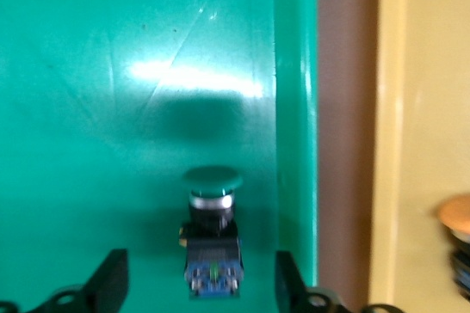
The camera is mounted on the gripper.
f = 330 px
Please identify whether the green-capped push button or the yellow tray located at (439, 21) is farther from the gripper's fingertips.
yellow tray
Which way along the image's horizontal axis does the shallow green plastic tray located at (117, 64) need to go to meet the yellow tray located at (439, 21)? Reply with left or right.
right
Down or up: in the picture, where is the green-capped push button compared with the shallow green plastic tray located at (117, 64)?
down
